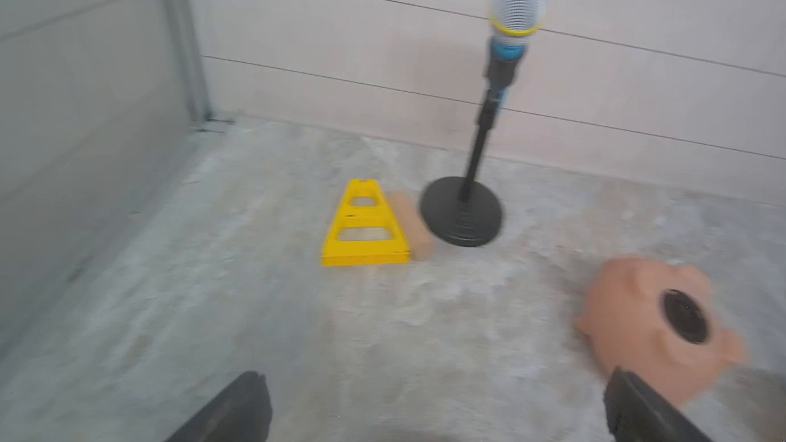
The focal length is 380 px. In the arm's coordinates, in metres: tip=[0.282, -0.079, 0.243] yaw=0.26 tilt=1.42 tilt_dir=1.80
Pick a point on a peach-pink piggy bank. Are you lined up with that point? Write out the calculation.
Peach-pink piggy bank: at (651, 326)
Where the gripper would land if it went straight down: below the picture
Error right in the picture ≈ 0.197 m
Error up in the picture ≈ 0.131 m
Picture right, in the arm's axes = (cos(yaw), sin(yaw)) = (cos(0.26), sin(0.26)) = (0.966, 0.257)
Picture up, in the arm's axes = (-sin(yaw), cos(yaw)) = (-0.257, 0.966)
Move = error right * picture right + error up * picture up = 0.197 * (0.966, 0.257) + 0.131 * (-0.257, 0.966) = (0.157, 0.177) m
Target = tip + move = (0.282, -0.079) + (0.157, 0.177) = (0.439, 0.098) m
Length of the move = sqrt(0.157^2 + 0.177^2) = 0.237 m
Lined up (within 0.02 m)? 0.237 >= 0.02, so no
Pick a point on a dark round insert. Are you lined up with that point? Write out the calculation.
Dark round insert: at (685, 316)
Where the gripper would land if it went straight down: below the picture
Error right in the picture ≈ 0.230 m
Error up in the picture ≈ 0.140 m
Picture right, in the arm's axes = (cos(yaw), sin(yaw)) = (cos(0.26), sin(0.26)) = (0.966, 0.257)
Picture up, in the arm's axes = (-sin(yaw), cos(yaw)) = (-0.257, 0.966)
Move = error right * picture right + error up * picture up = 0.230 * (0.966, 0.257) + 0.140 * (-0.257, 0.966) = (0.186, 0.194) m
Target = tip + move = (0.282, -0.079) + (0.186, 0.194) = (0.468, 0.115) m
Length of the move = sqrt(0.186^2 + 0.194^2) = 0.269 m
Lined up (within 0.02 m)? 0.269 >= 0.02, so no
